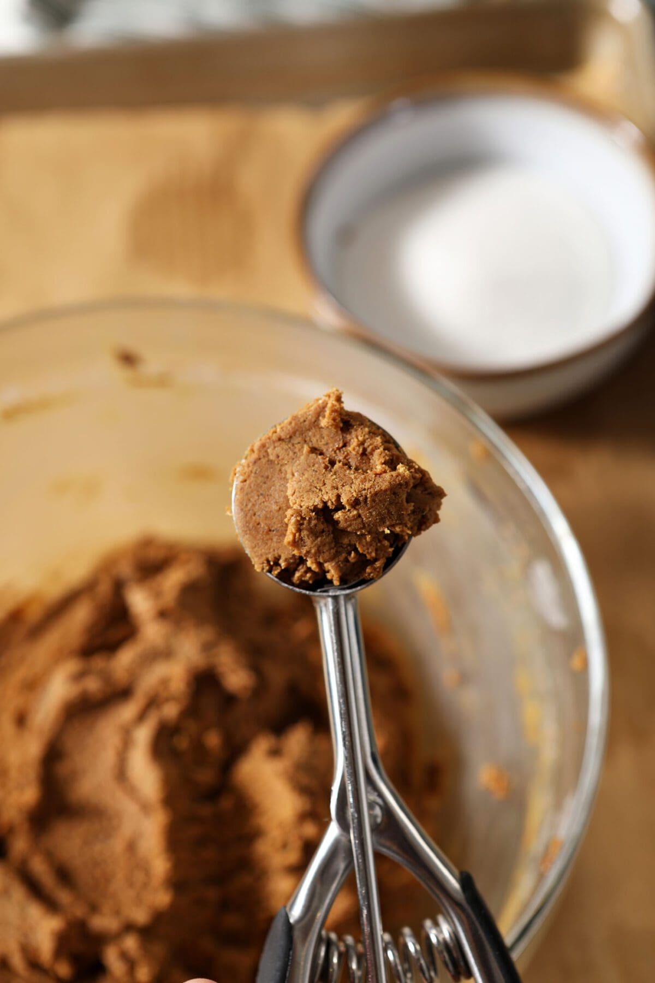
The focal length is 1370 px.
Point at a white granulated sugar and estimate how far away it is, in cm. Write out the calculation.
Location: (479, 267)
Edges: (336, 264), (615, 271)
Span in pixels = sqrt((615 - 336)**2 + (271 - 264)**2) = 279 px
True span ~ 9.2 cm
Depth = focal length * true span / span in pixels = 1370 * 9.2 / 279 = 45.2 cm
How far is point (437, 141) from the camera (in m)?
0.47
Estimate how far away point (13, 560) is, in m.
0.41
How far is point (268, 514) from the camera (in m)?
0.29
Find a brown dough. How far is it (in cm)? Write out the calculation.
Location: (329, 496)
Edges: (234, 501), (443, 491)
Span in pixels = sqrt((443 - 234)**2 + (501 - 491)**2) = 209 px
True span ~ 4.4 cm
Depth = focal length * true span / span in pixels = 1370 * 4.4 / 209 = 28.8 cm
